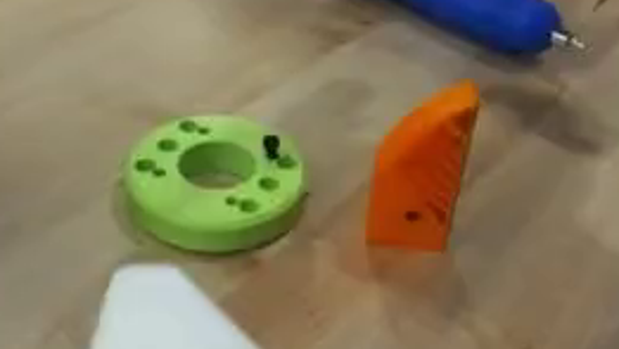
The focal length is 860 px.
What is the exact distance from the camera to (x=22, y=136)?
467mm

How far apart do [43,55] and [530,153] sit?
11.70 inches

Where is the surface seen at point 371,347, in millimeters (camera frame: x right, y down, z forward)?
(27, 74, 370)

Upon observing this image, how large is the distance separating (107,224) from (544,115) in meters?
0.27

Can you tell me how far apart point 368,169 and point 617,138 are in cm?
16.2

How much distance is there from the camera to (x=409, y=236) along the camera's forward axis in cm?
41.7

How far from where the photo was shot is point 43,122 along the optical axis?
47.8 centimetres

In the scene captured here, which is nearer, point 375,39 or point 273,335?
point 273,335

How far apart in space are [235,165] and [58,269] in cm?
10.5

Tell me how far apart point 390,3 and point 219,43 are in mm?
140

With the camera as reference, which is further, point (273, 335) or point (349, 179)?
point (349, 179)

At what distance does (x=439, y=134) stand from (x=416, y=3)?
248 millimetres

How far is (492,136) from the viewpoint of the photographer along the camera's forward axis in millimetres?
506

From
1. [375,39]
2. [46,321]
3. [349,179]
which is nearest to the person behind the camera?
[46,321]

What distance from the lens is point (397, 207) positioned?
405mm

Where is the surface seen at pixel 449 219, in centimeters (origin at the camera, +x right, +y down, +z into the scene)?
(6.7, 2.2, 41.0)

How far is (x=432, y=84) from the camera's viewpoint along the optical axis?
546 millimetres

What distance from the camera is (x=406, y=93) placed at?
53.3 centimetres

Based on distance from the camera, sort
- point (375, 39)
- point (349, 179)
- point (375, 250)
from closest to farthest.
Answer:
point (375, 250), point (349, 179), point (375, 39)

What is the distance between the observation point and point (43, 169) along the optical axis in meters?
0.45

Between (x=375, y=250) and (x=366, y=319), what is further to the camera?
(x=375, y=250)

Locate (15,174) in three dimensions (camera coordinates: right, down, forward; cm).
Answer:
(-14.8, 0.0, 44.2)

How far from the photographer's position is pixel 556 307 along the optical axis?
0.40 metres
